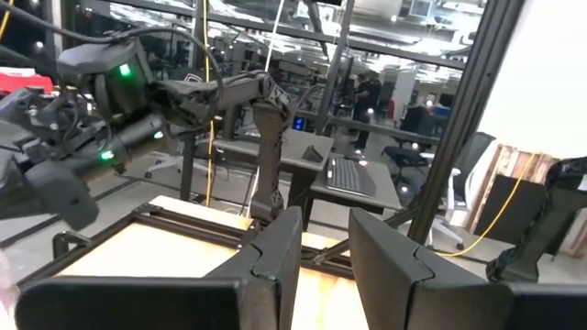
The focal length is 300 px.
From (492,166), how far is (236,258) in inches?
151.39

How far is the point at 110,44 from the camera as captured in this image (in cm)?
31.7

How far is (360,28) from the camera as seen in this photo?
3533 mm

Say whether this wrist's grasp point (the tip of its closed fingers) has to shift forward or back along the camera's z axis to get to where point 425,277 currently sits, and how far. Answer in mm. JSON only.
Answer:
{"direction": "back", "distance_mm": 50}

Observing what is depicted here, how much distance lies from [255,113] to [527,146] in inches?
140.03

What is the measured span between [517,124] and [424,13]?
163.3 cm

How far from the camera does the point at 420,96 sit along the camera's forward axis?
11.936 feet

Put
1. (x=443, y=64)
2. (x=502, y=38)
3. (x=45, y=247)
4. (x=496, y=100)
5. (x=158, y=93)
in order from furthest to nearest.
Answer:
(x=443, y=64) > (x=496, y=100) > (x=45, y=247) > (x=502, y=38) > (x=158, y=93)

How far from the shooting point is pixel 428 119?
367.6 cm

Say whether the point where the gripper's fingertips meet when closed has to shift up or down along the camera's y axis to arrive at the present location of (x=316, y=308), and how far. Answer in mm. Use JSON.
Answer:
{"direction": "down", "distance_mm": 289}

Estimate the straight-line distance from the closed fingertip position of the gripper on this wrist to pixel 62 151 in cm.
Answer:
30.1

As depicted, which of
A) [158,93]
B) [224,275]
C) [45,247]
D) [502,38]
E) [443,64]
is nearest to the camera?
[224,275]

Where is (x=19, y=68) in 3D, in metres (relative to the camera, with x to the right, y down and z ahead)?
(-2.160, -0.779, 2.296)

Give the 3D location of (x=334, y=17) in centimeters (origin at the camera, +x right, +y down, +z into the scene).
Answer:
(43.3, -171.5, 337.1)

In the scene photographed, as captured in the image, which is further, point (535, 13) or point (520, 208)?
point (520, 208)

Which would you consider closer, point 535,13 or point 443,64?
point 535,13

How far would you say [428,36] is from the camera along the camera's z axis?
350.5 cm

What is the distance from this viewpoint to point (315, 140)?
144.9 cm

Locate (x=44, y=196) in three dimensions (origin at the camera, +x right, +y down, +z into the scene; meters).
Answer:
(-0.229, 0.026, 0.267)

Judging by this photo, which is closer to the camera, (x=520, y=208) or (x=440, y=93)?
(x=520, y=208)

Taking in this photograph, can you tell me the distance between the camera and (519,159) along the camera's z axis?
314.3cm

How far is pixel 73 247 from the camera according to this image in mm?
674

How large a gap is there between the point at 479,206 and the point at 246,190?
8.636ft

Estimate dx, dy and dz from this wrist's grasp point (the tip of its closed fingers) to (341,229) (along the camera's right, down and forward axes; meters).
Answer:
(0.422, 0.569, 2.724)

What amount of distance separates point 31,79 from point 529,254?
3085 mm

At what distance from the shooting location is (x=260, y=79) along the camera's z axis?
1.782 ft

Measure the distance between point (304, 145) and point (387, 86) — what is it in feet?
8.888
